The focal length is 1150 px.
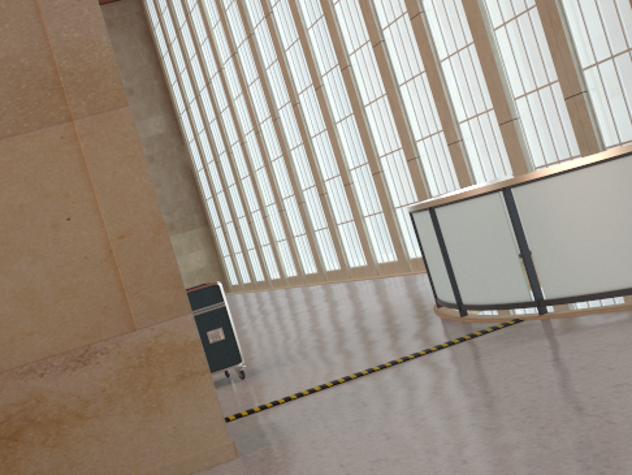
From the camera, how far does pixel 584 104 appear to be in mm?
23744

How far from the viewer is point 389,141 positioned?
3524 cm

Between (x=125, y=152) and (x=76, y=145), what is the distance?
1.53 ft

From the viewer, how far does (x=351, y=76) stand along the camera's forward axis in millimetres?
36439

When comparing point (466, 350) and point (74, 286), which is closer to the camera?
point (74, 286)

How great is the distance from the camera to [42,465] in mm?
10536

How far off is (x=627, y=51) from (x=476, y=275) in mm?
8340

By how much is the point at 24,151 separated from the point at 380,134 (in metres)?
25.7

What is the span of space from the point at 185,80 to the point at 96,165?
5107 centimetres

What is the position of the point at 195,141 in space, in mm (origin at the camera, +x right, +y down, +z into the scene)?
(-6531, -5221, 62411)

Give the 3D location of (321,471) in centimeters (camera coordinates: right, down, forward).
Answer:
(5, 188, 925)

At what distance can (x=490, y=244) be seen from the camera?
15.0 m

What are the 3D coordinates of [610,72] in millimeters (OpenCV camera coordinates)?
(5811, -3259, 22764)

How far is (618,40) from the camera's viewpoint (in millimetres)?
22207

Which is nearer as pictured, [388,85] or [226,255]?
[388,85]

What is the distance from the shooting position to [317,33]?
38.7m

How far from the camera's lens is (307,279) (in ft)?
160

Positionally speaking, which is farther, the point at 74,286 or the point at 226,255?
the point at 226,255

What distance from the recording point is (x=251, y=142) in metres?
51.5

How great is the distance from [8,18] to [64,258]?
7.55 feet

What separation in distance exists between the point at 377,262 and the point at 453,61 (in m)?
11.6

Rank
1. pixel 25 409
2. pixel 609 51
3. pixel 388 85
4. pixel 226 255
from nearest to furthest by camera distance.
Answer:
pixel 25 409 → pixel 609 51 → pixel 388 85 → pixel 226 255

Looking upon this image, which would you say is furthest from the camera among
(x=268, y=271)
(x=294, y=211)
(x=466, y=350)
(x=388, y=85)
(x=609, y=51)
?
(x=268, y=271)
